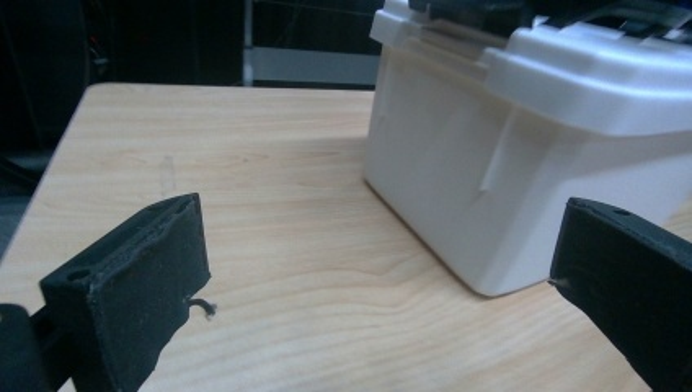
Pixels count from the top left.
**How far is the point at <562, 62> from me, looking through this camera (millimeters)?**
Approx. 143 millimeters

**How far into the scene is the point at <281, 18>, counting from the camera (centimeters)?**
Approx. 157.1 centimeters

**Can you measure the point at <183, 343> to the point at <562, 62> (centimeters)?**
Approx. 20.6 centimeters

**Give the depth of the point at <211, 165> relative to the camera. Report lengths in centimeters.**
Approx. 30.0 centimeters

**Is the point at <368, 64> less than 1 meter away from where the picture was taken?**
No

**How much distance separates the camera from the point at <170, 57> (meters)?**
Approx. 1.461 meters

